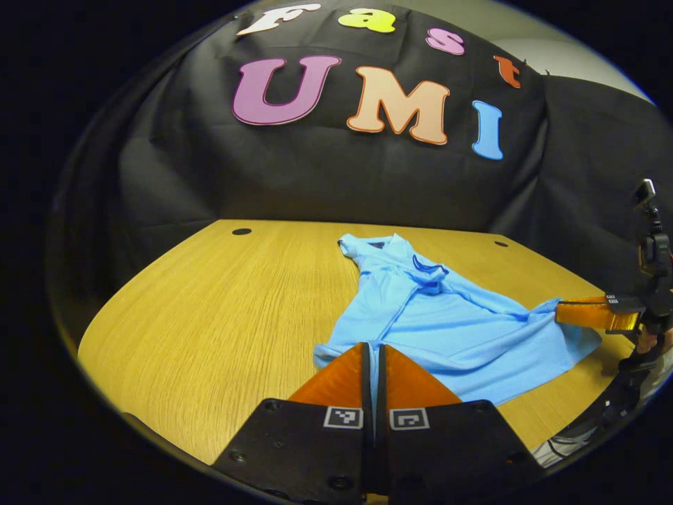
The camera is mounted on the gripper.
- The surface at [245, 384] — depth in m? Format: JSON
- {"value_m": 0.156}
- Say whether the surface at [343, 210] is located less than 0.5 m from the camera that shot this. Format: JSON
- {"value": false}
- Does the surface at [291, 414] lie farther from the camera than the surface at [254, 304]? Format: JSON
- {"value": false}
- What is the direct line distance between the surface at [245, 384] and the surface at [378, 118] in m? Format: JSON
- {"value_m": 0.733}
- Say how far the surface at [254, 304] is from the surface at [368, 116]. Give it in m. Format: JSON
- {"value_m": 0.628}
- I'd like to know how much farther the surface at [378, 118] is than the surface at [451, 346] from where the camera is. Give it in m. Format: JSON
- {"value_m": 0.353}
